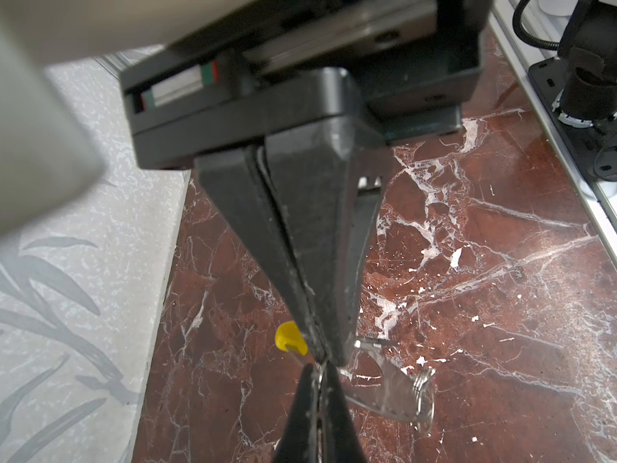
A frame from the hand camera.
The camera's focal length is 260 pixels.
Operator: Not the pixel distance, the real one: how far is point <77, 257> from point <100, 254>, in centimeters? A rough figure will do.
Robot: The distance is about 4cm.
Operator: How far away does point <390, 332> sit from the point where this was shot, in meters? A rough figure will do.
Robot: About 0.34m.
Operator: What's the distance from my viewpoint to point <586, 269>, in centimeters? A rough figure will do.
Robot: Estimated at 28cm.
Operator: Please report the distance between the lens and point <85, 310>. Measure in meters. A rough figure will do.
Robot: I'd estimate 0.47m.
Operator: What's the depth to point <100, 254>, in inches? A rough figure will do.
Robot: Around 20in.
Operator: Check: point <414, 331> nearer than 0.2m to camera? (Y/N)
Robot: N
